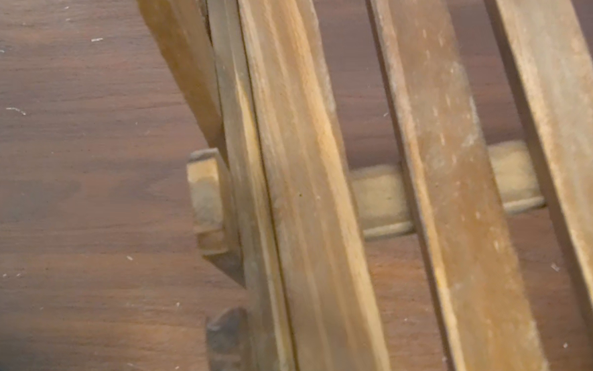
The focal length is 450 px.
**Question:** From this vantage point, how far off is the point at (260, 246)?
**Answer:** About 11.5 centimetres from the camera.

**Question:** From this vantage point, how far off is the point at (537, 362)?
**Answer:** About 10.9 centimetres from the camera.

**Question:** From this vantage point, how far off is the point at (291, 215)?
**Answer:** About 11.5 centimetres from the camera.

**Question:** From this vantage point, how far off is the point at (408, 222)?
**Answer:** About 12.3 centimetres from the camera.

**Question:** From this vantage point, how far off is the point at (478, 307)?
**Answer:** About 11.3 centimetres from the camera.

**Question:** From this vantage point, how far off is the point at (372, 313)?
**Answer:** About 10.8 centimetres from the camera.

